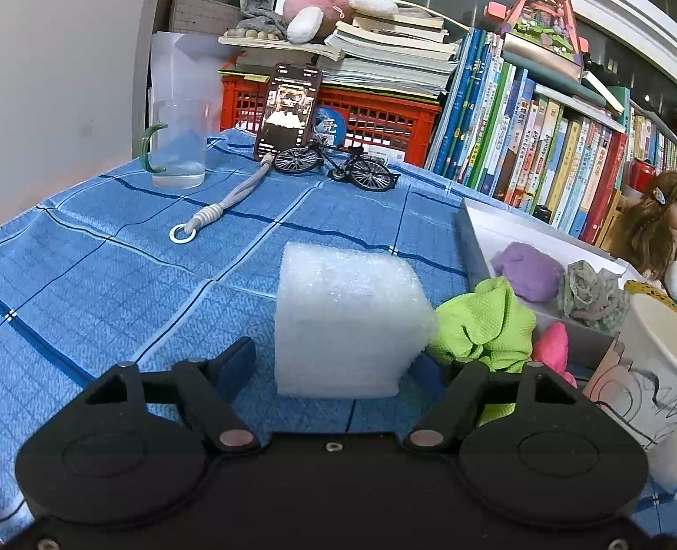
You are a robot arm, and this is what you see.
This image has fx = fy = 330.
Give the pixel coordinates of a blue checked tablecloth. (x=118, y=270)
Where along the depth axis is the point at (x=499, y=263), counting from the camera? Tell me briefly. Estimated at 11.2 inches.
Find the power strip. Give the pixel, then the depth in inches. I can't see the power strip here.
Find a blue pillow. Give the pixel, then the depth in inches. I can't tell, because I don't see any blue pillow.
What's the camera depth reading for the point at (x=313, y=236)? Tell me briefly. 11.0 inches, roughly.
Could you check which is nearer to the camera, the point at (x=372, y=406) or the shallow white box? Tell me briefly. the point at (x=372, y=406)
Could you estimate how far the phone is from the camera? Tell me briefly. The depth is 17.4 inches.
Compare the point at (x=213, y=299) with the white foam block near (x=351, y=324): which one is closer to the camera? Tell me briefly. The white foam block near (x=351, y=324) is closer.
